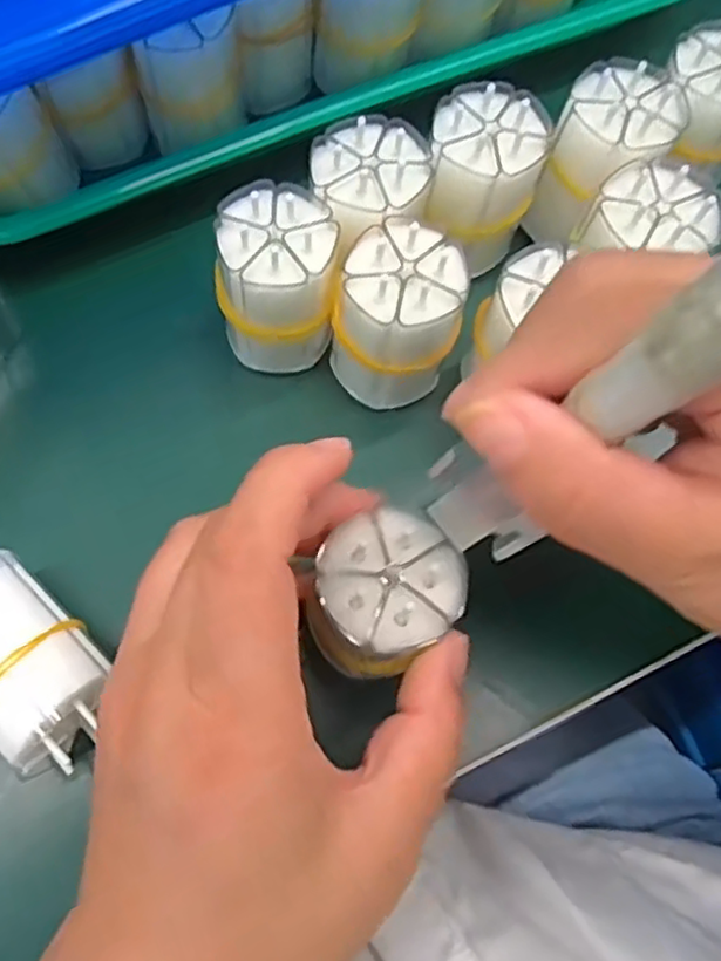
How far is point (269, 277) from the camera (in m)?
0.241
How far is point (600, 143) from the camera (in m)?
0.255
